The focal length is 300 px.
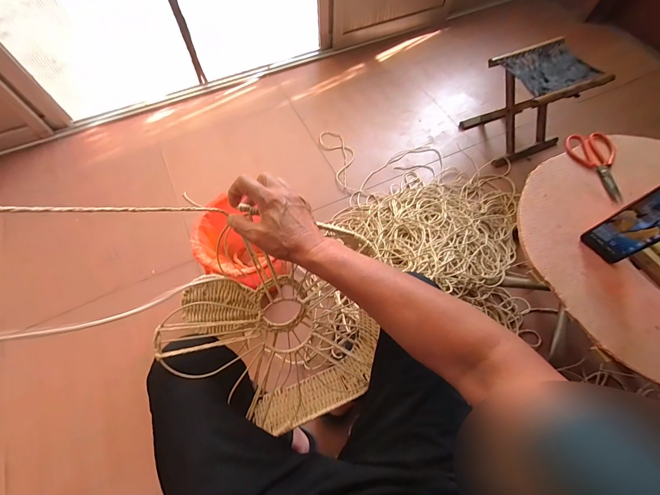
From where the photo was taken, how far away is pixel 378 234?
0.959 m

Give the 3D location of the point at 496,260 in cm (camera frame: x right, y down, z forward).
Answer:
(50.4, 3.8, 90.6)

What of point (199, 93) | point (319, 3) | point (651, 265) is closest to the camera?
point (651, 265)

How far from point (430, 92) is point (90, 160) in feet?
4.821

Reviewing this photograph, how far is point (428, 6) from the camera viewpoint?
56.13 inches

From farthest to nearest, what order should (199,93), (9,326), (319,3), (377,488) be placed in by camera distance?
(199,93) > (319,3) > (9,326) > (377,488)

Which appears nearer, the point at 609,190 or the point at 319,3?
the point at 609,190

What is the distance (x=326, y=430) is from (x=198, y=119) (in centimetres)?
131.1

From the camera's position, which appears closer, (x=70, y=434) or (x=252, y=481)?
(x=252, y=481)

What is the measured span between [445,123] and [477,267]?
2.293 feet

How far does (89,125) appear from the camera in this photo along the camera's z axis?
1.287 metres

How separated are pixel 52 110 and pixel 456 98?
168.9cm

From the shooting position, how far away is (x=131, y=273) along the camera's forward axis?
1.030 meters

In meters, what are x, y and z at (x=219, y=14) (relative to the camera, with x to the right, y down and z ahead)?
(-0.474, -0.996, 1.276)

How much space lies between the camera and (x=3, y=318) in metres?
0.980

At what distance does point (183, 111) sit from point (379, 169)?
0.925 m

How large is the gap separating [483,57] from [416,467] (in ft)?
5.563

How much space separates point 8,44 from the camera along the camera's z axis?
71.60 inches

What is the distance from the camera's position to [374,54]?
1.443 m

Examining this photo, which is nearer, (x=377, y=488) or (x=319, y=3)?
(x=377, y=488)

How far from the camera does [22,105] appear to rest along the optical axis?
112.1 centimetres

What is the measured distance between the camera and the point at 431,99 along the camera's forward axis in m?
1.329

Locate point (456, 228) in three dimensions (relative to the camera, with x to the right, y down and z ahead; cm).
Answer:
(39.8, -6.1, 94.5)
